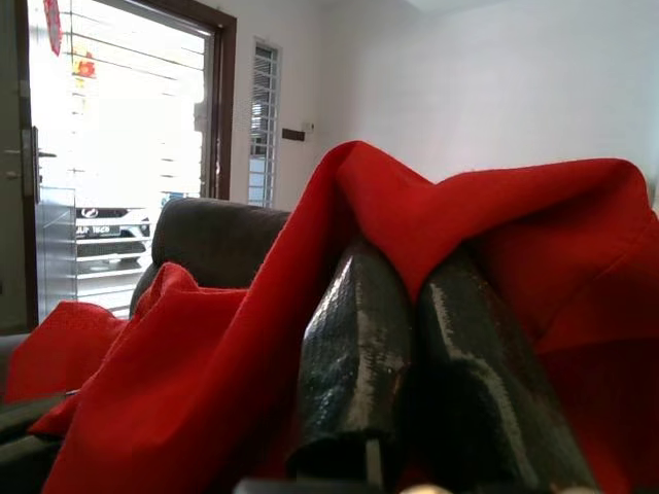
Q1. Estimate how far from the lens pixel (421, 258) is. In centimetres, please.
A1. 6.6 cm

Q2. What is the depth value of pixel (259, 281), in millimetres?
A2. 81 mm

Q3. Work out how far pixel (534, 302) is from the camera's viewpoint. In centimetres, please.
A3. 7.5 cm

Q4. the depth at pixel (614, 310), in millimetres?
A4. 73 mm

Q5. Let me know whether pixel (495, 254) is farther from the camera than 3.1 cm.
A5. yes

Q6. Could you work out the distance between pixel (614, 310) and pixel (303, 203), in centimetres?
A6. 6.1 cm

